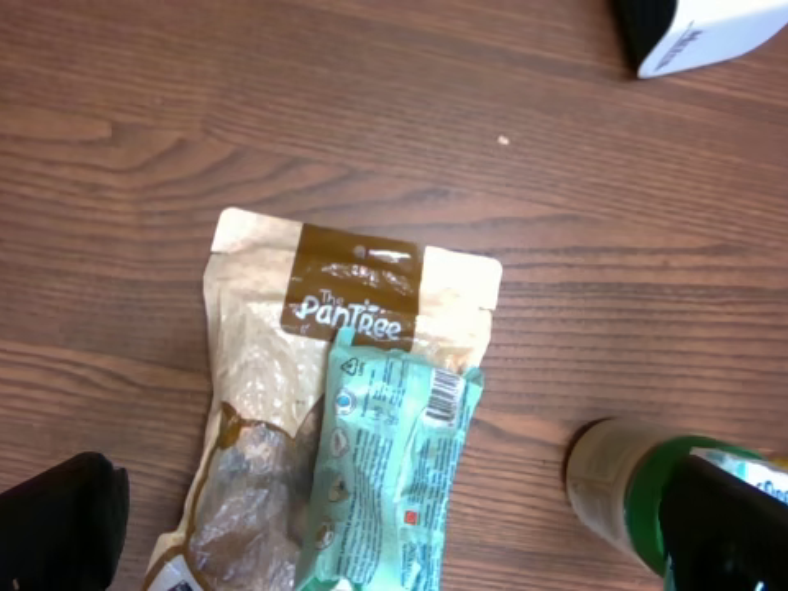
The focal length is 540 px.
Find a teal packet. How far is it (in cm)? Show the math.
Location: (401, 403)
Edge pixels: (317, 458), (453, 479)
Apparent size = sqrt((453 - 317)^2 + (479 - 458)^2) = 138 px
Real size ≈ 6.4 cm
Depth = focal length * real size / apparent size = 540 * 6.4 / 138 = 25.0 cm
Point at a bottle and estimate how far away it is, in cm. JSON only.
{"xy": [627, 452], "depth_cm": 24.7}
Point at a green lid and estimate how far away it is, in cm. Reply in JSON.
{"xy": [649, 478], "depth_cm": 22.2}
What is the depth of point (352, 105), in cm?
30.4
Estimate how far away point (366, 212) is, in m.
0.300
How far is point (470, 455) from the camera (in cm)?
29.6
